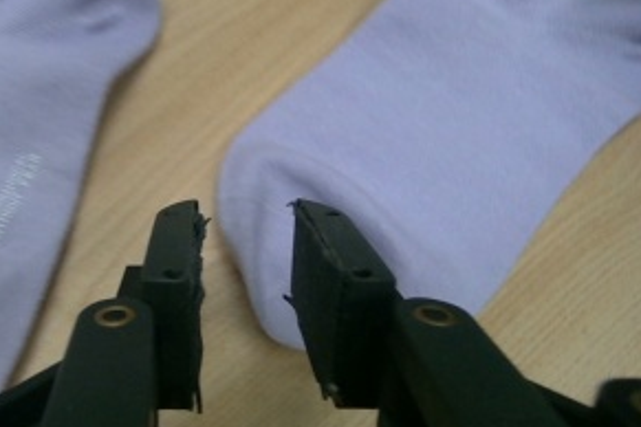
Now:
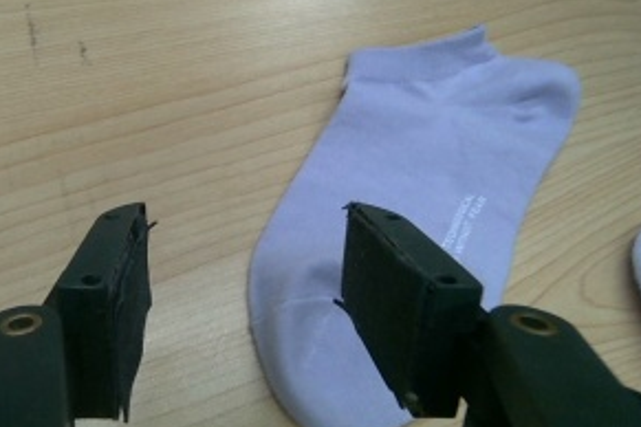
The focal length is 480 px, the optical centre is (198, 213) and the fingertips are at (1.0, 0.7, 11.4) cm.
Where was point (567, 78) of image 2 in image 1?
out of view
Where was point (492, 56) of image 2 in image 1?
out of view
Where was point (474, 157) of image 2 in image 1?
[18, 102]
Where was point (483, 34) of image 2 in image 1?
out of view
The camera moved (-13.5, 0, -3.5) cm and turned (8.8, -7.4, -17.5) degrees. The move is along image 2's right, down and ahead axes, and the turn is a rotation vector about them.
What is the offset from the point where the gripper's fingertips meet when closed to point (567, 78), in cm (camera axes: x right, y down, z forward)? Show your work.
Match in image 1: out of view, so can't triangulate
Depth by eye ~ 19.9 cm
Right of the camera ~ 15.5 cm
Down from the camera ~ -5.7 cm
Offset = (right, down, depth) - fingertips = (15.5, -5.7, 19.9) - (1.0, 0.7, 11.4) = (14.5, -6.4, 8.5) cm
Between the fingers? no
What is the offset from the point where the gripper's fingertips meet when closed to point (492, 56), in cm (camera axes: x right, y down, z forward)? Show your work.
Match in image 1: out of view, so can't triangulate
Depth by eye ~ 21.4 cm
Right of the camera = (x - centre x) * depth / focal length = (492 - 198) * 21.4 / 480 = 13.1 cm
Down from the camera = (y - centre y) * depth / focal length = (56 - 213) * 21.4 / 480 = -7.0 cm
Offset = (right, down, depth) - fingertips = (13.1, -7.0, 21.4) - (1.0, 0.7, 11.4) = (12.1, -7.7, 10.0) cm
Between the fingers? no
